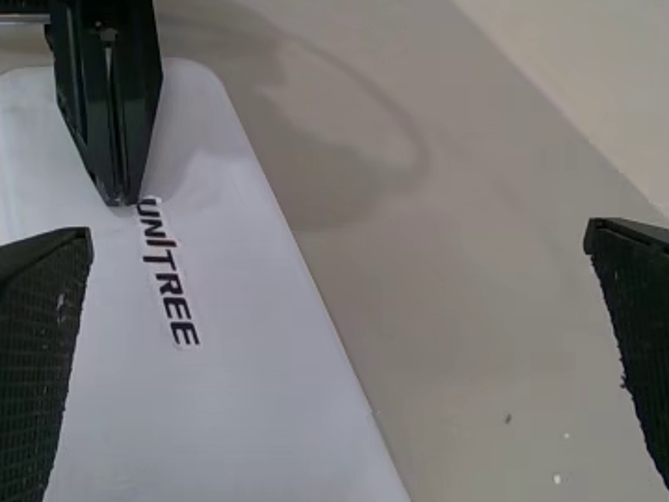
Query: What's the depth of the surface at (x=324, y=387) in this frame (cm)? Round it.
Result: 21 centimeters
Query: Give the depth of the logo at pixel (x=166, y=277) relative to the camera. Give it in cm. Round it.
Result: 21 centimeters
Query: Which one is closer to the lens, the surface at (x=634, y=315) or the surface at (x=54, y=0), in this image?
Result: the surface at (x=634, y=315)
Query: What is the direct line distance between the surface at (x=324, y=387) and the surface at (x=264, y=279) (cm)? Round it.
Result: 4 centimeters
Query: Tell which is farther away: the surface at (x=642, y=365) or the surface at (x=71, y=84).
Result: the surface at (x=71, y=84)
Query: Tell me the distance from the camera to the surface at (x=339, y=170). Give it in cm. Round it.
Result: 28 centimeters
Query: How far away from the viewer does the surface at (x=264, y=279) sit (cm)? Round it.
Result: 22 centimeters
